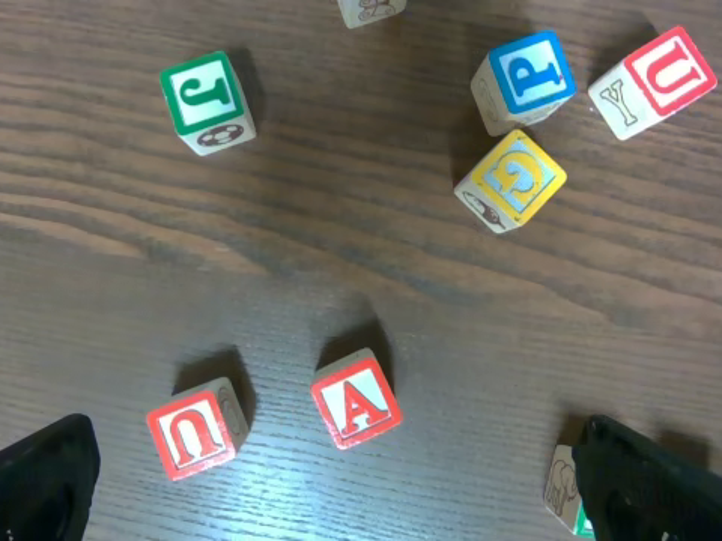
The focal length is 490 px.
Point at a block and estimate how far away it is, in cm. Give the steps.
Location: (664, 75)
Edges: (632, 53), (670, 114)
Size in pixels = sqrt((670 - 632)**2 + (114 - 53)**2) = 72 px
Physical size ~ 3.0 cm
Depth = focal length * physical size / size in pixels = 490 * 3.0 / 72 = 20.4 cm
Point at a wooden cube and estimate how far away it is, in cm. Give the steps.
Location: (199, 426)
Edges: (157, 446), (242, 412)
Size in pixels = sqrt((242 - 157)**2 + (446 - 412)**2) = 92 px
Physical size ~ 3.8 cm
Depth = focal length * physical size / size in pixels = 490 * 3.8 / 92 = 20.2 cm
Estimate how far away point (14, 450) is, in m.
0.077
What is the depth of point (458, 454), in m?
0.227
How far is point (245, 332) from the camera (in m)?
0.231
